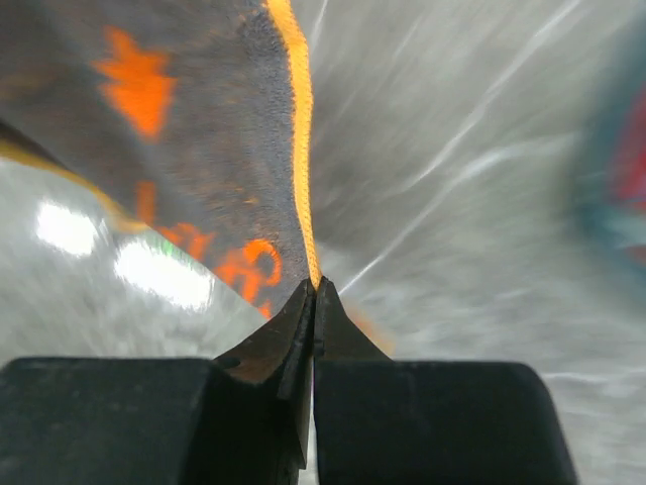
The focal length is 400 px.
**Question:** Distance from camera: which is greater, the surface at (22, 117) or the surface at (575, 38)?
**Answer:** the surface at (575, 38)

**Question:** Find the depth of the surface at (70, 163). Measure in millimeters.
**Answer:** ~283 millimetres

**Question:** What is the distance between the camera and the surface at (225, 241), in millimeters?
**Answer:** ~298 millimetres

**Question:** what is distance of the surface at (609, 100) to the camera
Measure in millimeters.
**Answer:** ~310 millimetres

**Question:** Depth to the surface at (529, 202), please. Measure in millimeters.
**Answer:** ~316 millimetres

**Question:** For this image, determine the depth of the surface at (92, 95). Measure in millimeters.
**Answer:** ~276 millimetres

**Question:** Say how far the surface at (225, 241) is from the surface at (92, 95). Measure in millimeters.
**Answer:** ~138 millimetres

